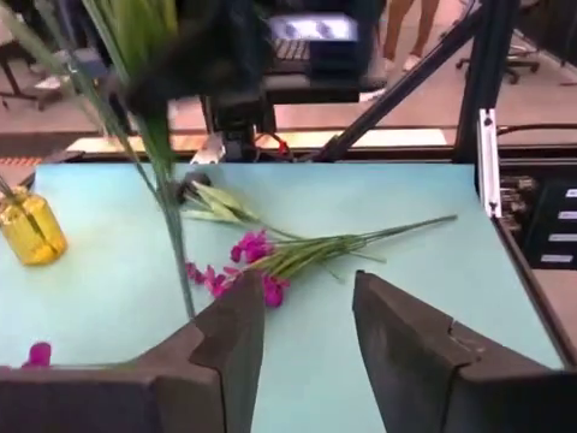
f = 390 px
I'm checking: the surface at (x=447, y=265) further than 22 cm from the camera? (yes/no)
Yes.

